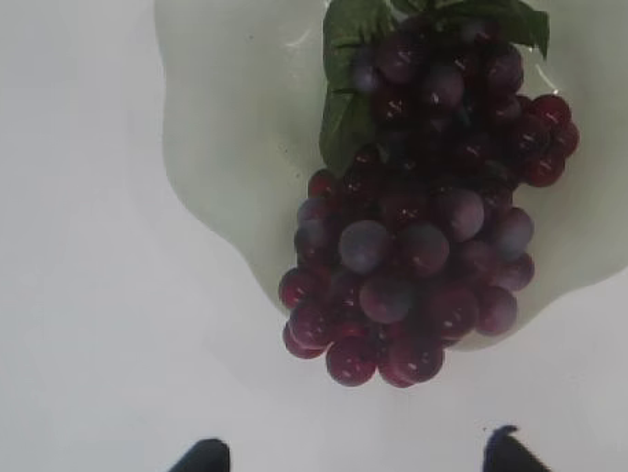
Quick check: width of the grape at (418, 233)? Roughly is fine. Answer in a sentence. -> The grape at (418, 233) is approximately 16 millimeters in width.
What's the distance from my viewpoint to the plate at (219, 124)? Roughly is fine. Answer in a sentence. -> From the viewpoint of this photo, the plate at (219, 124) is 287 millimeters away.
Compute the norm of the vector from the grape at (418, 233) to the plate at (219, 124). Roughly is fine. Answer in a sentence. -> The grape at (418, 233) and the plate at (219, 124) are 112 millimeters apart.
